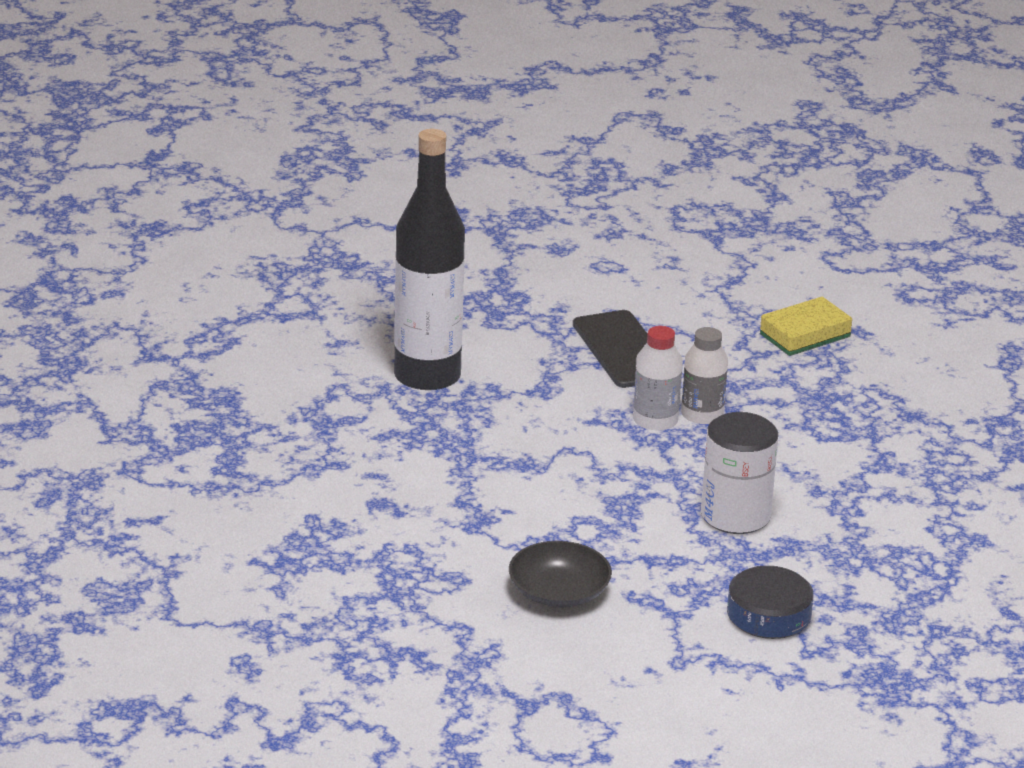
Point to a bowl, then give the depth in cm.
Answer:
(560,573), 306.5 cm

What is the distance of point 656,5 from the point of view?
13.971 ft

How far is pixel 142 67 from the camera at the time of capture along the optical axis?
4.036 meters

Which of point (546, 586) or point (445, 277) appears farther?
point (445, 277)

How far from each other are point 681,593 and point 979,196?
3.184 feet

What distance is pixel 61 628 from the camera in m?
2.965

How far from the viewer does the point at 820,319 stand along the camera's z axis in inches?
136.70

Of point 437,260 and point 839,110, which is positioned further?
point 839,110

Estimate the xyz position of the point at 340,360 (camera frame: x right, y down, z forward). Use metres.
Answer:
(-0.195, -0.027, 3.412)

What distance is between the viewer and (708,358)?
10.776 ft

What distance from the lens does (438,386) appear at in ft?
11.036

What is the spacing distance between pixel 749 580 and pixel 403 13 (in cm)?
144.8

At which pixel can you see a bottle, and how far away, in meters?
(704, 377), 3.291 meters

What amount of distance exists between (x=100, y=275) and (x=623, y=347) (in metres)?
0.633

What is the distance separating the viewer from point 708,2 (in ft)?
14.018

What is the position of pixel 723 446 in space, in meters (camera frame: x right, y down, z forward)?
(0.218, 0.064, 3.089)

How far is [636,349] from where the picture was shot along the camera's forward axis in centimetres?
343.8

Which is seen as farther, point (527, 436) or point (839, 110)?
point (839, 110)

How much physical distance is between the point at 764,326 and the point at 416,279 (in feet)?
1.448
